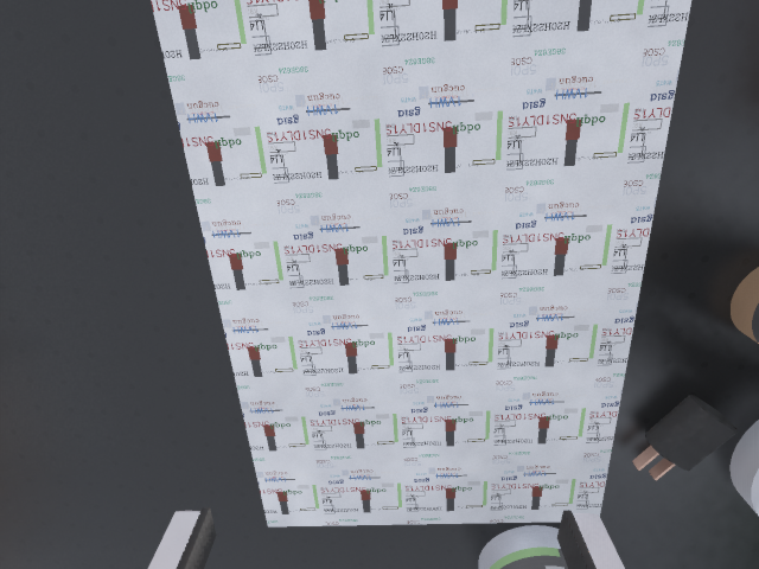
**Question:** Calculate the end-effector-frame translation, excluding approach, that aligns the gripper with the surface at (458, 264).
**Answer:** 1.4 inches to the right and 1.1 inches up

**Question:** What is the sheet of paper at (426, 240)'s position relative to the fingertips, in the tool frame?
**Answer:** 0.7 inches to the right, 1.6 inches up and 4.7 inches forward

**Question:** lateral offset of the plug from the end effector's fingertips.
**Answer:** 6.1 inches to the right

